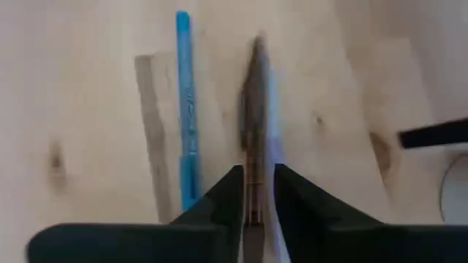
The TCP, moving up or down in the tool frame to center on the blue pen at (186, 109), needs to go 0.8 in up.
The side offset from the fingertips to the blue pen at (186, 109) works out to 1.5 in left.
The gripper's remaining advance to be level with the blue pen at (186, 109) is 1.5 in.
